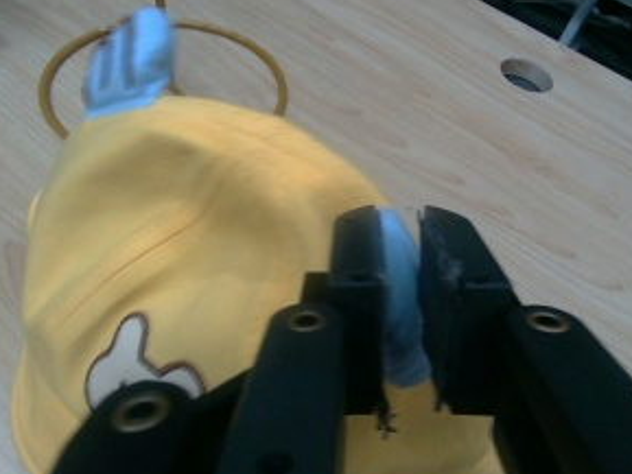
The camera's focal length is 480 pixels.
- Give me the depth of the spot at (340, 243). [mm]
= 92
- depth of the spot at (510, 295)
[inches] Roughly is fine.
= 3
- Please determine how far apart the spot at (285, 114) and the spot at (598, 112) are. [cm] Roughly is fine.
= 27
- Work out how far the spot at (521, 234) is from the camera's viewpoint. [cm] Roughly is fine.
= 30
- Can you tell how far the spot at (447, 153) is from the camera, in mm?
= 335
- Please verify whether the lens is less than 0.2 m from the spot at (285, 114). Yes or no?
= no
